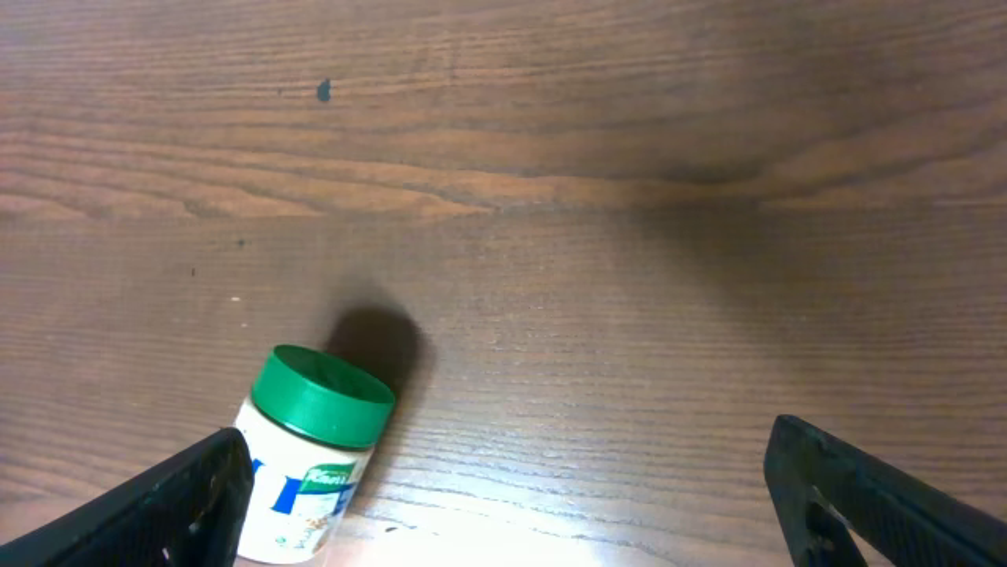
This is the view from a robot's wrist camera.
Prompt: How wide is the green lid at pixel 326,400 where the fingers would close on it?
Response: approx. 6.2 cm

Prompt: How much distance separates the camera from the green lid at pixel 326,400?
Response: approx. 22.7 cm

